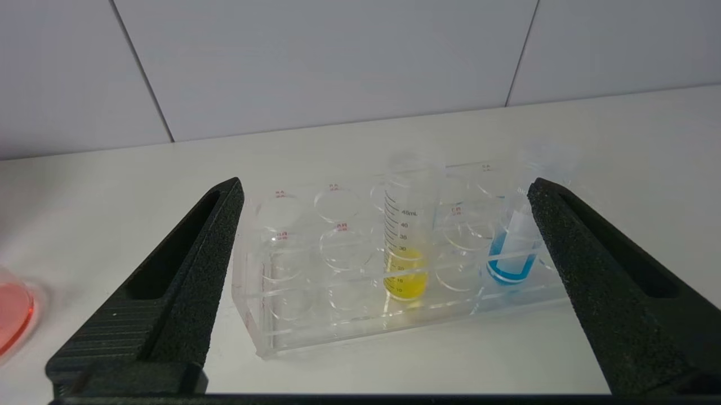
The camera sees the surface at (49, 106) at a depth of 13.9 inches.
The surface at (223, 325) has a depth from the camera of 10.1 inches.
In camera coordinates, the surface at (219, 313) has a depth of 10.4 inches.
